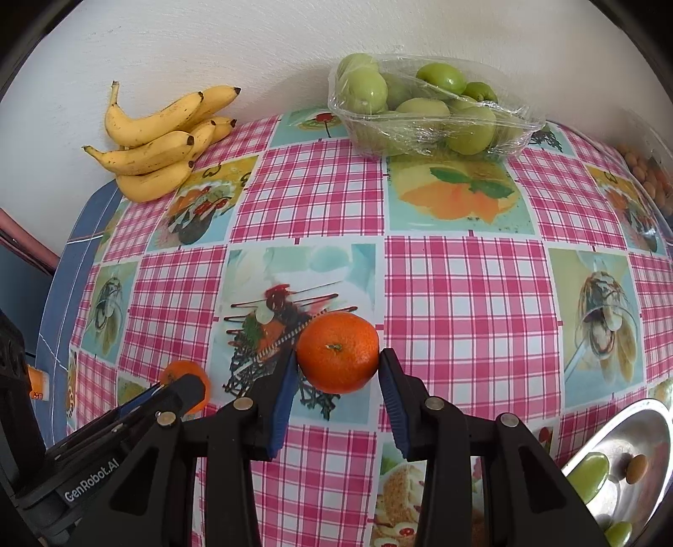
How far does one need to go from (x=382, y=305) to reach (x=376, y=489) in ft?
0.374

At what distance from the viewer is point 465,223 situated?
0.536 feet

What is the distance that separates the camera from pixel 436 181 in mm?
182

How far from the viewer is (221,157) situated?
0.263 metres

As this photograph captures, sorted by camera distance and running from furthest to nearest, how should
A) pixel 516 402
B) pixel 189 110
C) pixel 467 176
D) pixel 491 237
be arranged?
1. pixel 189 110
2. pixel 467 176
3. pixel 491 237
4. pixel 516 402

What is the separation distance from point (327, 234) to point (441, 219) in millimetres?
83

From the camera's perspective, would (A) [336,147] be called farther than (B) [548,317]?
Yes

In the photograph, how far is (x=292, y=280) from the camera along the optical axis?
0.577 ft

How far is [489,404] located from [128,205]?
491 mm

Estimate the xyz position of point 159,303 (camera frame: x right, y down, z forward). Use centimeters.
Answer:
(-16.2, 1.3, 19.7)

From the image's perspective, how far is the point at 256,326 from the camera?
17.0 centimetres

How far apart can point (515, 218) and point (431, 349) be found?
12.1 cm

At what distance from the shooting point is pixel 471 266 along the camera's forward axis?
0.502 ft

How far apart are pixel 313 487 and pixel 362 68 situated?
0.312 m

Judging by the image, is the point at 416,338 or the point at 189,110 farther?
the point at 189,110

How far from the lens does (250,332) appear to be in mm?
169

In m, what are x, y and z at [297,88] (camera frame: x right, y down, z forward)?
(-0.046, -0.246, 0.244)

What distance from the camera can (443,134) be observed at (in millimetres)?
159

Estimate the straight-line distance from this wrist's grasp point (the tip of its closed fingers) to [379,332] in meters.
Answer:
0.036

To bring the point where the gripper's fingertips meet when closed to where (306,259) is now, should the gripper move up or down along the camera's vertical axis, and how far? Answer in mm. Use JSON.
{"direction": "up", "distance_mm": 57}

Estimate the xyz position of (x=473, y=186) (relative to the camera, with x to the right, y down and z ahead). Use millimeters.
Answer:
(111, -83, 174)

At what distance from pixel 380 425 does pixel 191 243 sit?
216 millimetres

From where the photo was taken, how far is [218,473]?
0.046m

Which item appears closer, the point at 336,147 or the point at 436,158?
the point at 436,158

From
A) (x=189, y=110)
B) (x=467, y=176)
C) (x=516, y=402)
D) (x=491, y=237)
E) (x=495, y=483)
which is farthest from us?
(x=189, y=110)

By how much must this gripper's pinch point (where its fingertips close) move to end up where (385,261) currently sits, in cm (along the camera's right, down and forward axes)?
(3.2, -5.5, 3.7)

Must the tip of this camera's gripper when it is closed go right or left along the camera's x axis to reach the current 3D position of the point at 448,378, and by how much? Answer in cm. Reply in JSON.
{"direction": "right", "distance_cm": 6.5}
